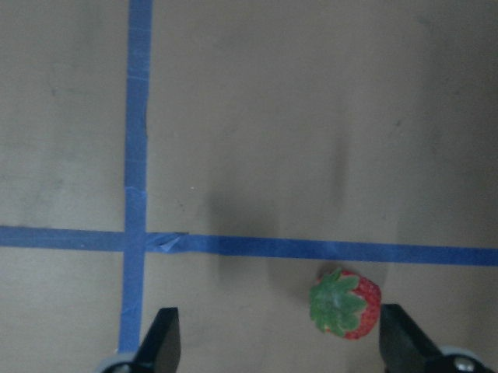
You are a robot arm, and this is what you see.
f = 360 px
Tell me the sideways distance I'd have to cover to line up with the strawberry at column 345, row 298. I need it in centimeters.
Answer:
Looks like 3 centimeters right.
